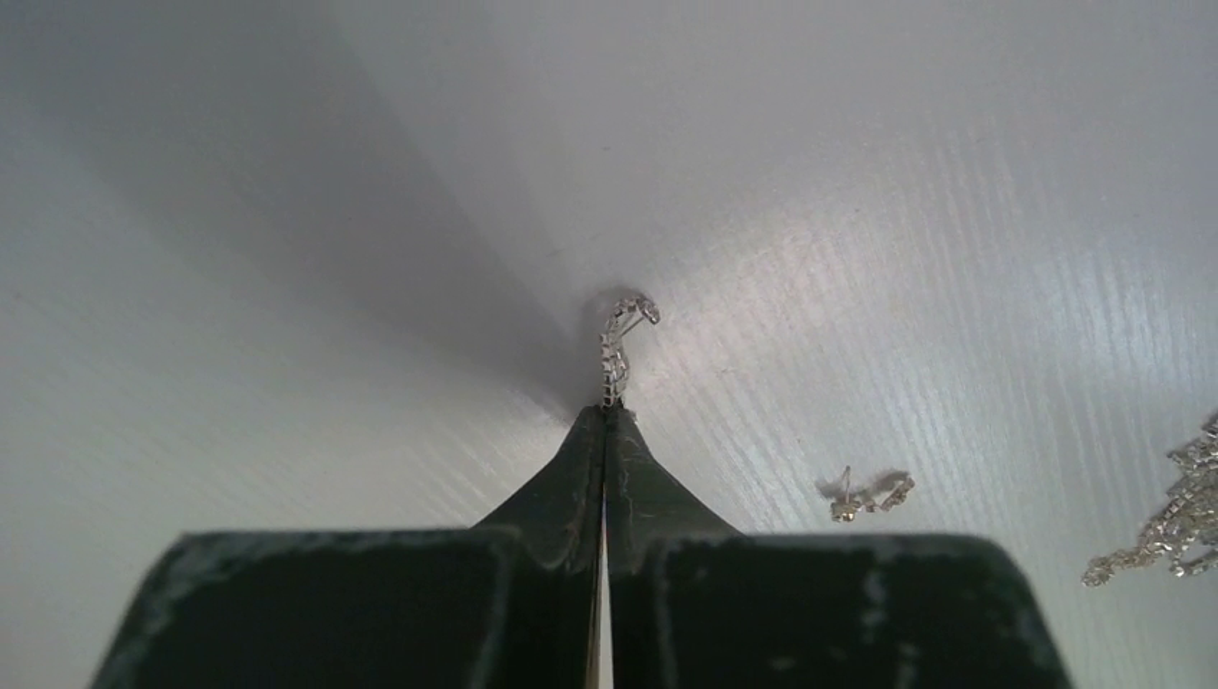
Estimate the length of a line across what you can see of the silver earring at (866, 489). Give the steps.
Real size ≈ 2.3 cm
Endpoints: (832, 499), (909, 477)
Apparent size = √((909 − 832)² + (499 − 477)²) = 80 px
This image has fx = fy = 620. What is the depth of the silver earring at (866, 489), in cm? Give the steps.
Distance = focal length × real size ÷ apparent size = 620 × 2.3 ÷ 80 = 17.8 cm
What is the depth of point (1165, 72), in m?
0.12
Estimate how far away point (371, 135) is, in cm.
11.3
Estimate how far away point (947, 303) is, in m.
0.15
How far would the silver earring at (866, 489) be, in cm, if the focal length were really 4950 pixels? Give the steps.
Distance = focal length × real size ÷ apparent size = 4950 × 2.3 ÷ 80 = 142.3 cm
